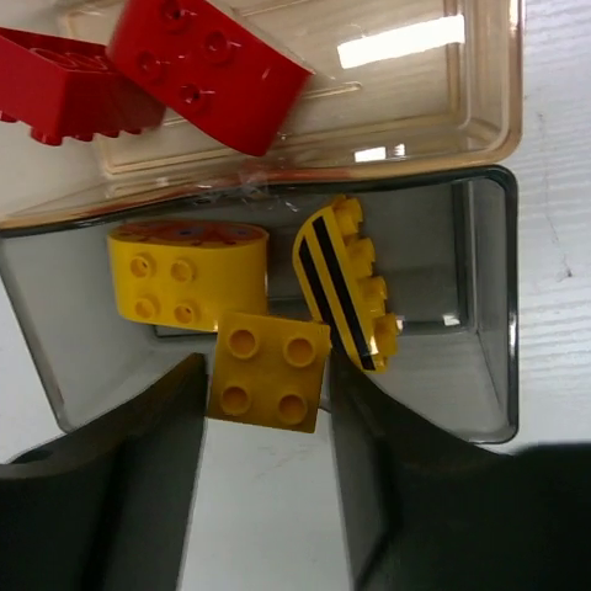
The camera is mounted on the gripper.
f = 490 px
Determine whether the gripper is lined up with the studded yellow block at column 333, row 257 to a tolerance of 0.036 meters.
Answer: Yes
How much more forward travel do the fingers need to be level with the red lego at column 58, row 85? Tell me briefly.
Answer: Looks like 0.049 meters.
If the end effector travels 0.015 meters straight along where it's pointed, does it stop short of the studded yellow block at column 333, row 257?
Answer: Yes
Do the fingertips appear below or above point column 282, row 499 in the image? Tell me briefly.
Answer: The fingertips appear above point column 282, row 499 in the image.
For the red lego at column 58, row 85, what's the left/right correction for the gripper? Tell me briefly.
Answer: Around 0.057 meters to the left.
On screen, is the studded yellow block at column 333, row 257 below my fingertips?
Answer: No.
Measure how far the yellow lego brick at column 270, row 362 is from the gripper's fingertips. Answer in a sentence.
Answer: The gap is 0.013 meters.
